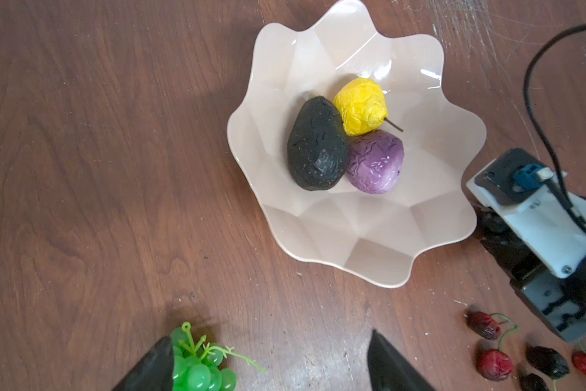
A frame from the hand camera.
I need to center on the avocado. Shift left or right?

Right.

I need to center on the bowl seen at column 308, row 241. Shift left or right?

Right.

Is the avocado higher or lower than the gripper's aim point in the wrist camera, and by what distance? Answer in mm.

Up by 26 mm.

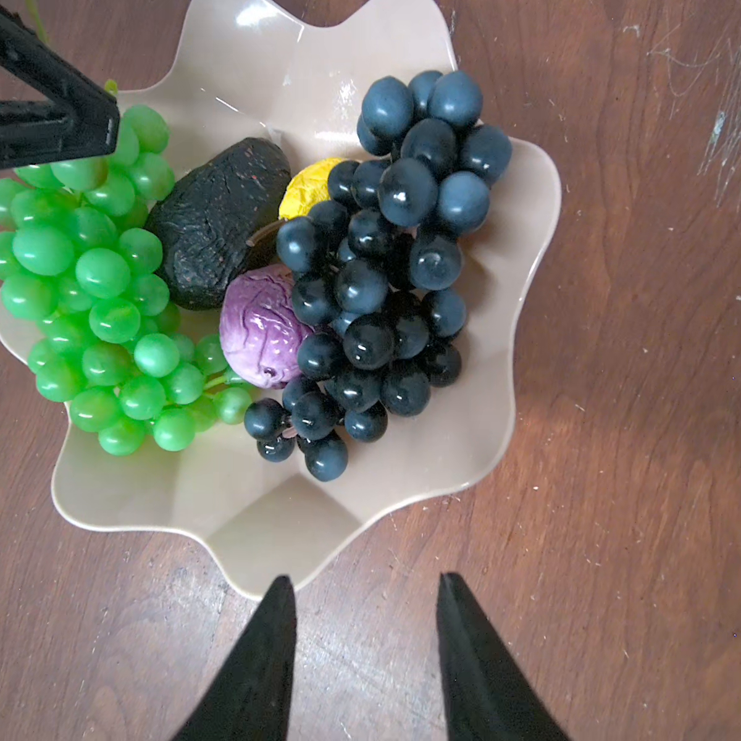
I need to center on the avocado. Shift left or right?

Left.

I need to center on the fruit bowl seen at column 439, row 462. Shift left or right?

Right.

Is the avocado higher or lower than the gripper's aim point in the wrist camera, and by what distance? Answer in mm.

Up by 54 mm.

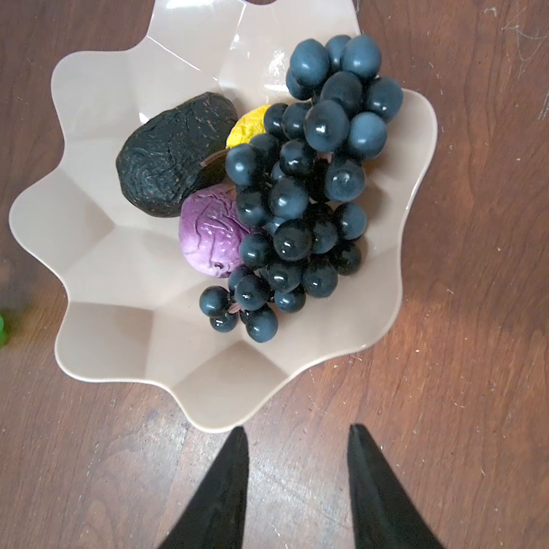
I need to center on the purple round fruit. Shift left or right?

Left.

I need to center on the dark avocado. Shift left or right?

Left.

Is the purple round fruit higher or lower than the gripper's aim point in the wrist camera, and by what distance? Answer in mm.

Up by 24 mm.

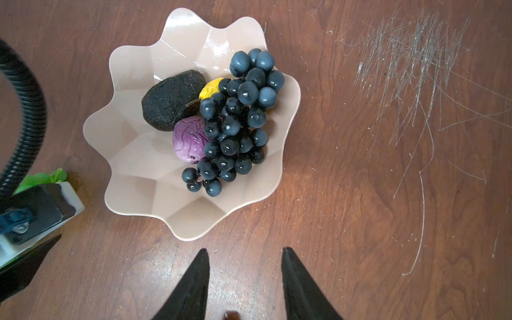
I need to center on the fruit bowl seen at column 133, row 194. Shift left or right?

Left.

